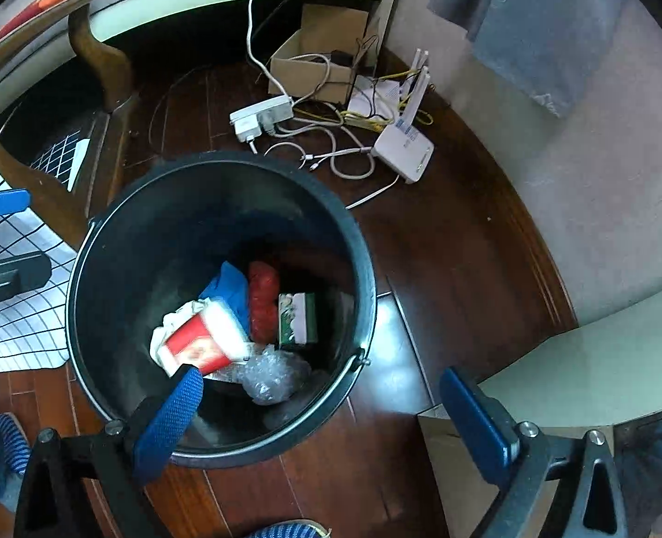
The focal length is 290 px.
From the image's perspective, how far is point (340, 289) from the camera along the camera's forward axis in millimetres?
248

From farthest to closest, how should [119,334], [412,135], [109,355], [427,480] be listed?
[412,135], [427,480], [119,334], [109,355]

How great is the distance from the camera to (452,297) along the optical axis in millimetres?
463

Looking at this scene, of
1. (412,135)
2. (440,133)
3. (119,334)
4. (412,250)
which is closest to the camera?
(119,334)

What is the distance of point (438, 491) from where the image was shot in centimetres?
32.9

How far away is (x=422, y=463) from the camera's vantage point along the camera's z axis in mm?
349

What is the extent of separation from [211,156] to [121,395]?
0.213m

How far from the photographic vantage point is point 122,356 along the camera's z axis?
0.659 feet

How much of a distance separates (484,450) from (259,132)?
23.44 inches

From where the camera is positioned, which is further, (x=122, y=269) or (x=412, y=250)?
(x=412, y=250)

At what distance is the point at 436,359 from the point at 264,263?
302mm

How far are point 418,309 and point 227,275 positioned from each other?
29.9 cm

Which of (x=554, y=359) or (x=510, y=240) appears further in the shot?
(x=510, y=240)

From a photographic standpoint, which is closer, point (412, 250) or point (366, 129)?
point (412, 250)

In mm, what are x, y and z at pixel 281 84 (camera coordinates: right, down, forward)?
(-113, -446, 572)

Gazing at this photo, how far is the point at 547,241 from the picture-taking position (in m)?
0.448

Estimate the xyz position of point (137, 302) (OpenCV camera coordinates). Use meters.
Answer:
(-0.207, 0.033, 0.252)

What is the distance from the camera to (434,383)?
15.82 inches

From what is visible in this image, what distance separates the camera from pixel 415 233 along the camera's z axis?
19.80 inches

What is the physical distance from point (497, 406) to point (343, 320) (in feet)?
0.589

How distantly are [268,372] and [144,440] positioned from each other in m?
0.219

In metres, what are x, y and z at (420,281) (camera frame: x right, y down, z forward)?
(0.151, 0.020, 0.467)

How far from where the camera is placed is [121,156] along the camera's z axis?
16.34 inches
